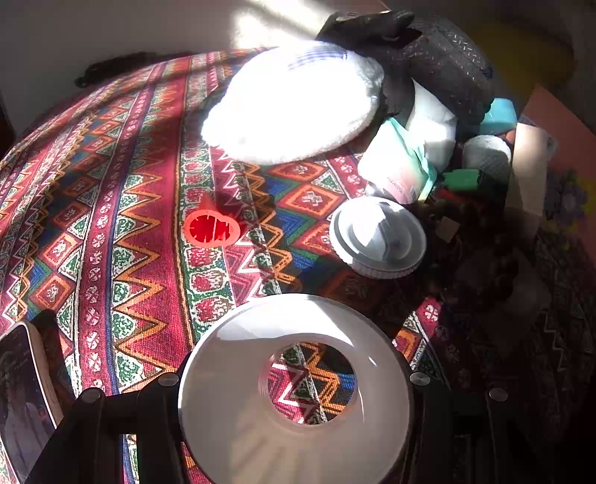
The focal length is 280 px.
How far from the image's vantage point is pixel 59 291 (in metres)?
0.141

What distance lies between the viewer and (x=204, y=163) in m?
0.224

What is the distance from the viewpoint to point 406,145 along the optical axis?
0.200 metres

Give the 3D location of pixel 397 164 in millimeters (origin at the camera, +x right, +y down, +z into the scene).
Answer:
(73, -63, 189)

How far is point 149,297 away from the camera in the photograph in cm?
14.9

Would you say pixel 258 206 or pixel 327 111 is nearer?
pixel 327 111

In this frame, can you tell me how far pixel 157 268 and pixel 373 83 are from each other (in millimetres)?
190

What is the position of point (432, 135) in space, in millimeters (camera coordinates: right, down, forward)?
(122, -105, 217)

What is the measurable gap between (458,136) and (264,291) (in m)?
0.243

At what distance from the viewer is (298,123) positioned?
0.168m

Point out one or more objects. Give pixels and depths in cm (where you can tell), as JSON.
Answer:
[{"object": "white funnel-shaped cup", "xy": [294, 387], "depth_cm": 12.9}, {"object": "red ring", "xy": [211, 228]}, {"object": "grey ribbed lid", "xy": [378, 238], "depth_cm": 16.3}]

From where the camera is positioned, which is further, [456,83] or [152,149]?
[152,149]

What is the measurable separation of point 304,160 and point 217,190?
0.080 m

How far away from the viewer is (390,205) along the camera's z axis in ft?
0.577

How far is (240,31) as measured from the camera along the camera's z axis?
1.687 feet

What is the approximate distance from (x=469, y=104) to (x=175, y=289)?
23.0cm

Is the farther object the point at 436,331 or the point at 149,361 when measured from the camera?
the point at 436,331

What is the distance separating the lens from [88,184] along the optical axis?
7.94 inches
